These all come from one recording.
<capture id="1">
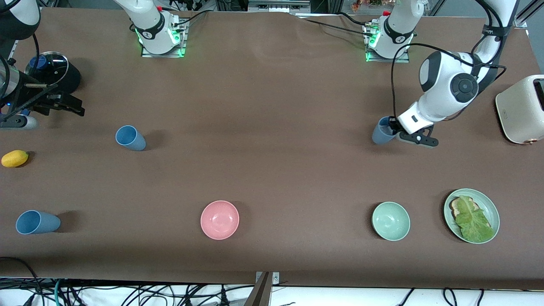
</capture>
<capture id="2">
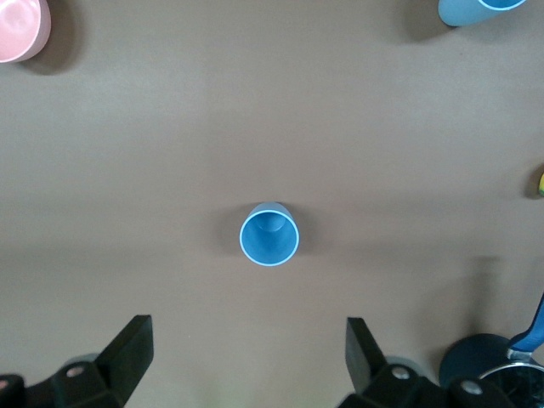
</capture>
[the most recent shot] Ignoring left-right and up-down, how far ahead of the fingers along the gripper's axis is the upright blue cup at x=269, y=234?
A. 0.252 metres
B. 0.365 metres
B
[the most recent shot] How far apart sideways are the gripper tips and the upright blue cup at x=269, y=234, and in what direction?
Right 0.007 metres
